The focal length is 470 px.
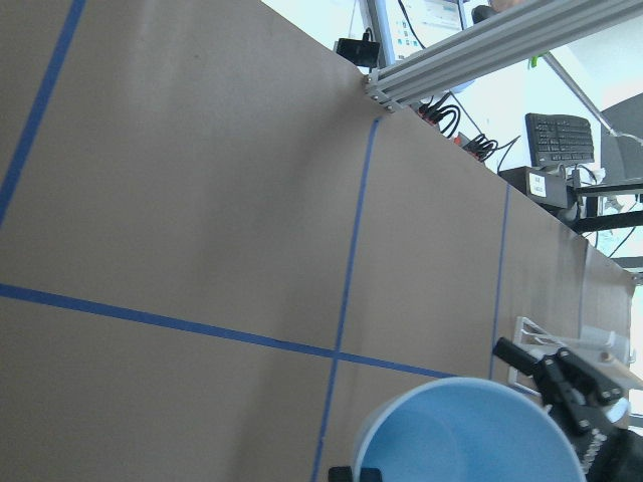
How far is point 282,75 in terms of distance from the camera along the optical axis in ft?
1.924

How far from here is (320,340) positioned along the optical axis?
595 millimetres

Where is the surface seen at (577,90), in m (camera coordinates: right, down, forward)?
(0.834, -0.500, 1.523)

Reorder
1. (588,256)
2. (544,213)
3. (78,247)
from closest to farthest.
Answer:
1. (78,247)
2. (544,213)
3. (588,256)

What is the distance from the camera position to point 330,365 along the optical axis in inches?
23.64

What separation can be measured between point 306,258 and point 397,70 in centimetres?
28.8

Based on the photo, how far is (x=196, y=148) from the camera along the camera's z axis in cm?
50.1

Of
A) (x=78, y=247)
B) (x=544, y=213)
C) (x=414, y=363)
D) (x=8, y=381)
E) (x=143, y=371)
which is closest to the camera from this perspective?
(x=8, y=381)

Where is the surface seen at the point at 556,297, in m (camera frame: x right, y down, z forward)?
(0.535, 0.124, 1.067)

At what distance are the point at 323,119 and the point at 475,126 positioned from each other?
54.5cm

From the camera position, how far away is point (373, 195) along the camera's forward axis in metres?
0.680

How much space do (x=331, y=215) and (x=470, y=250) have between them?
0.340 metres

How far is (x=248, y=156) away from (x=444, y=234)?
15.49 inches

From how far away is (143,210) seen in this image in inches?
18.01

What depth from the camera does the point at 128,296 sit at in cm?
44.2

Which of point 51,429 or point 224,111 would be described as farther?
point 224,111

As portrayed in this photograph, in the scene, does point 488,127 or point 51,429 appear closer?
point 51,429

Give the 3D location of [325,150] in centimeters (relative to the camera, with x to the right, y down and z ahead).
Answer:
(0.4, -12.5, 62.3)

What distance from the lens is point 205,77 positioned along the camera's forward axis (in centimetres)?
51.4

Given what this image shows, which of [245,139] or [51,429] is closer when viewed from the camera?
[51,429]

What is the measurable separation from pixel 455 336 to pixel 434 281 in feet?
0.356

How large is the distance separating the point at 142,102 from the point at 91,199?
11.1 cm

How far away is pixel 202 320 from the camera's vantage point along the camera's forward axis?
0.490 m
